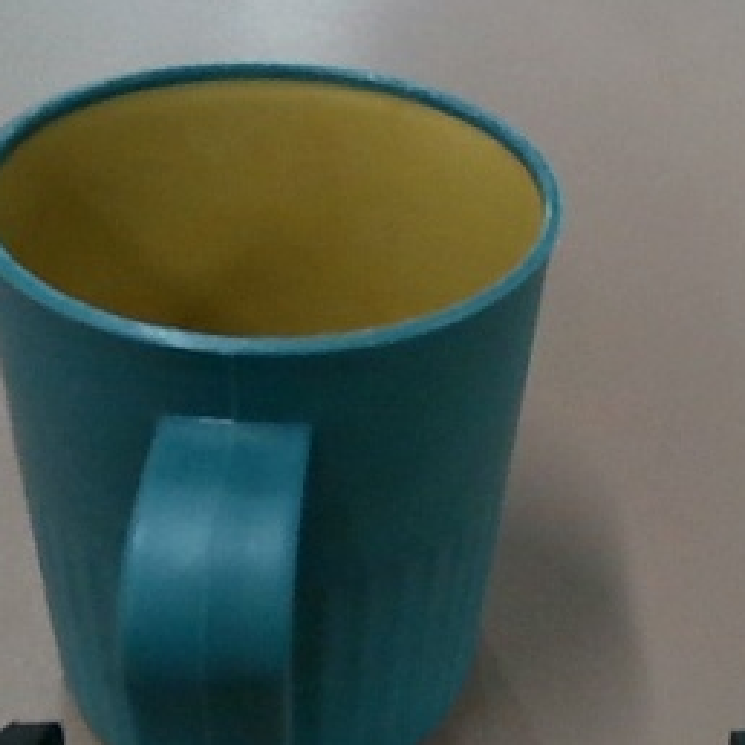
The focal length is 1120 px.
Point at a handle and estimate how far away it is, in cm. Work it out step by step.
Pixel: (209, 570)
Endpoints: (126, 667), (291, 672)
Apparent span = sqrt((291 - 126)**2 + (672 - 667)**2) = 165 px
Real span ~ 1.7 cm
Distance = focal length * real span / apparent span = 1120 * 1.7 / 165 = 11.5 cm
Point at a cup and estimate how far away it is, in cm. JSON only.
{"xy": [267, 275], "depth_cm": 20.5}
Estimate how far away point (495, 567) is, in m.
0.224
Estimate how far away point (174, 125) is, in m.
0.184
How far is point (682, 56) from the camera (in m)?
0.478
